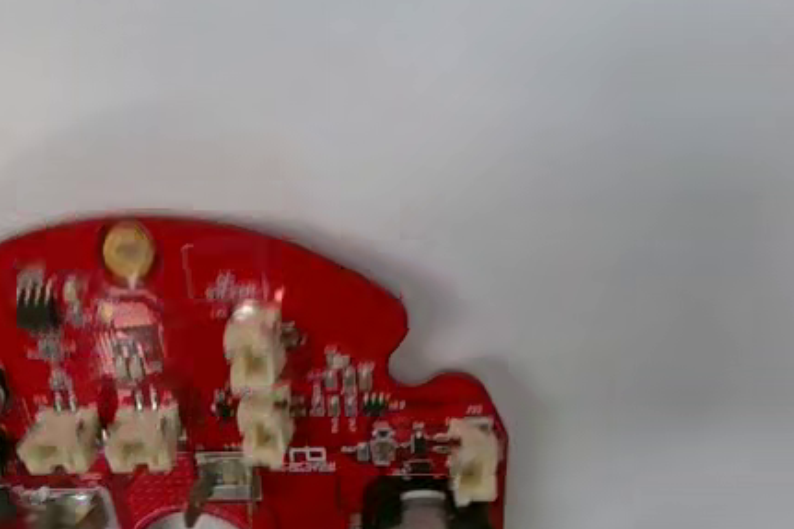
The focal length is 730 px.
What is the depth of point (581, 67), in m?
0.093
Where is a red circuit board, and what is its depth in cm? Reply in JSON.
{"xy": [341, 340], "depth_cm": 9.2}
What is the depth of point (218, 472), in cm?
10.1
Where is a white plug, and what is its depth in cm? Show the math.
Pixel: (472, 465)
Endpoints: (473, 421), (473, 502)
Size in the image = 502 − 421 = 81 px
Actual size ≈ 1.0 cm
Depth = focal length × actual size ÷ size in the image = 730 × 1.0 ÷ 81 = 9.0 cm
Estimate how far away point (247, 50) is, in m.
0.092
